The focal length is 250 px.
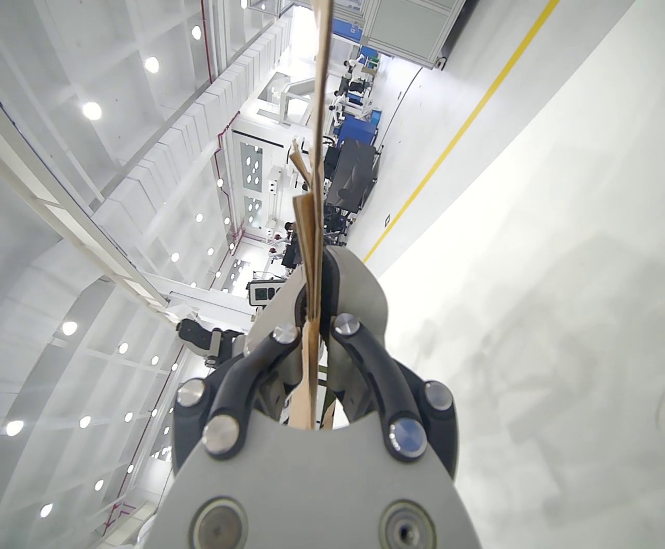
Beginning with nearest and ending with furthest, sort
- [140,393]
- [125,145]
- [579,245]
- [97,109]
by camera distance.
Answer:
[579,245] → [97,109] → [125,145] → [140,393]

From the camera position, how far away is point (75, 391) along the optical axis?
12.094 ft

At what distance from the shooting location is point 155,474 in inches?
209.37

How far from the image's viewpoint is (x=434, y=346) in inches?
13.38

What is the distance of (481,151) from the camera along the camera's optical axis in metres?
1.364

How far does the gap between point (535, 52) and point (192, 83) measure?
5.309 meters

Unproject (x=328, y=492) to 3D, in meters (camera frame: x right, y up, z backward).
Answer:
(0.001, -0.048, -0.049)

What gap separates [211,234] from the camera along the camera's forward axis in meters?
6.489

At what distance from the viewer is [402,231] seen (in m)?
2.120

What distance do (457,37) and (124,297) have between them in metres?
6.005

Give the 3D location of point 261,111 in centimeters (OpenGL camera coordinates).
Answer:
(-154.1, 384.5, -616.8)

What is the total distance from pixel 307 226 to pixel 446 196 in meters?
1.772

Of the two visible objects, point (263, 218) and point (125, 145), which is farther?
point (263, 218)

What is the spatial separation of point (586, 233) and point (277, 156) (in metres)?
6.634

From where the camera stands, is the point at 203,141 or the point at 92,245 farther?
the point at 203,141

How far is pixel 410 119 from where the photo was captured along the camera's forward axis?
2.771 m

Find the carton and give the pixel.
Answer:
(319,130)

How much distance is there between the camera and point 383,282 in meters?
0.591
